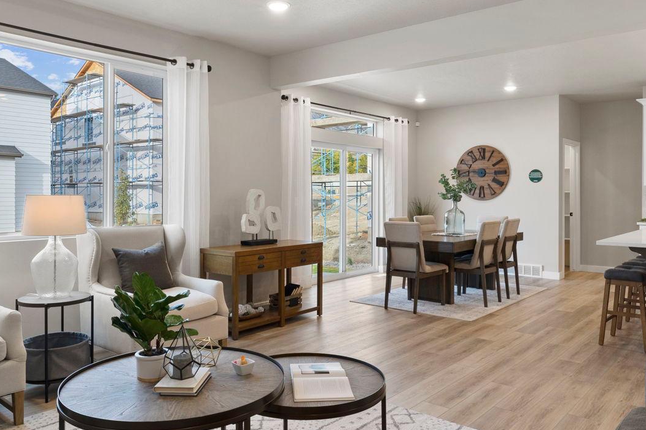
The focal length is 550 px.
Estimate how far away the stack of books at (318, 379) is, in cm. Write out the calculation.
Opposite edges: (292, 382), (349, 380)
Physical size ~ 23.1 cm
Size in the image = sqrt((349 - 292)**2 + (382 - 380)**2) = 57 px
Distance from the camera = focal length * physical size / size in the image = 550 * 23.1 / 57 = 222.9 cm
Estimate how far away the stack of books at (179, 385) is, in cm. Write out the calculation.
Opposite edges: (153, 390), (210, 376)
Physical size ~ 21.8 cm
Size in the image = sqrt((210 - 153)**2 + (390 - 376)**2) = 59 px
Distance from the camera = focal length * physical size / size in the image = 550 * 21.8 / 59 = 203.2 cm
